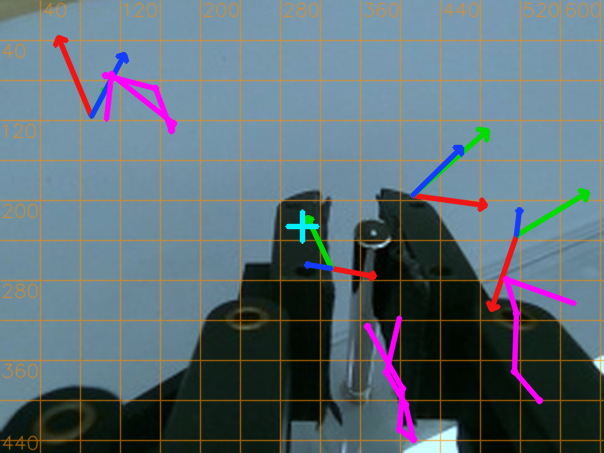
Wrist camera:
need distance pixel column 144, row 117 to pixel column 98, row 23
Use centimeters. 8.0
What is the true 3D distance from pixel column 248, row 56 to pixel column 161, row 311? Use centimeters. 12.8
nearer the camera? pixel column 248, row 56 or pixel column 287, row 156 pixel column 287, row 156
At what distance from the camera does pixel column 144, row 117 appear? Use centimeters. 21.2
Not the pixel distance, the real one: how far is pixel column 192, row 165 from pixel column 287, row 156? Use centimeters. 3.5
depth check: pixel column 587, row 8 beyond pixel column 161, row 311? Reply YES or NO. YES
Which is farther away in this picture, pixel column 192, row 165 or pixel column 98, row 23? pixel column 98, row 23
